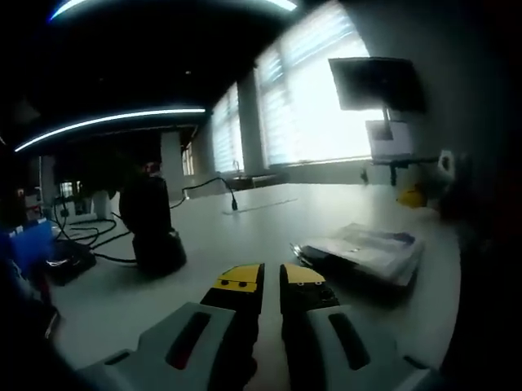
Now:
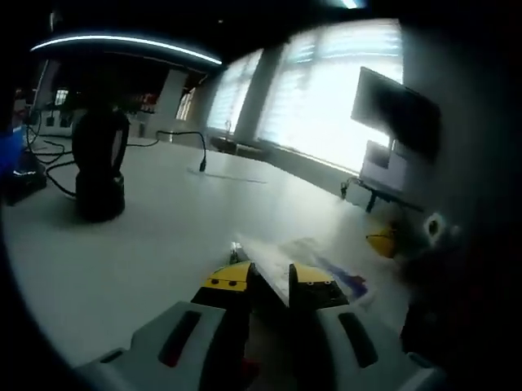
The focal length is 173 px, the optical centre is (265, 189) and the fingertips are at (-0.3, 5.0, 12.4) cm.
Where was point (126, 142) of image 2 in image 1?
[168, 200]
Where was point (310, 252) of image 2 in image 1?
[356, 231]
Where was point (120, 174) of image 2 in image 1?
[173, 229]
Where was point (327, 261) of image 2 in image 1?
[374, 231]
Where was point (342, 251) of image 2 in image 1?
[383, 221]
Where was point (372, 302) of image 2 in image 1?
[423, 249]
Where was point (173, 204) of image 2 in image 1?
[225, 241]
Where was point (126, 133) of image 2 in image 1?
[167, 193]
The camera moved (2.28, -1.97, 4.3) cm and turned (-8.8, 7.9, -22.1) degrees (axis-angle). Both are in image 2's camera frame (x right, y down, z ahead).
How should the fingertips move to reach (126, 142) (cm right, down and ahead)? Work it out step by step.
Same point in image 1: (168, 200)
Lens distortion: too large to triangulate
Depth by eye ≈ 18.1 cm
Right of the camera ≈ -20.0 cm
Down from the camera ≈ -6.9 cm
Offset = (right, down, depth) - fingertips = (-20.0, -6.9, 18.1) - (-0.3, 5.0, 12.4) = (-19.7, -11.9, 5.7) cm
If I closed now, would that point be between the fingertips? no
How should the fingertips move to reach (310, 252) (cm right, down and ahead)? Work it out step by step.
Same point in image 1: (356, 231)
Lens distortion: too large to triangulate
Depth by eye ≈ 26.7 cm
Right of the camera ≈ 7.4 cm
Down from the camera ≈ 10.4 cm
Offset = (right, down, depth) - fingertips = (7.4, 10.4, 26.7) - (-0.3, 5.0, 12.4) = (7.7, 5.4, 14.3) cm
If I closed now, would that point be between the fingertips? no
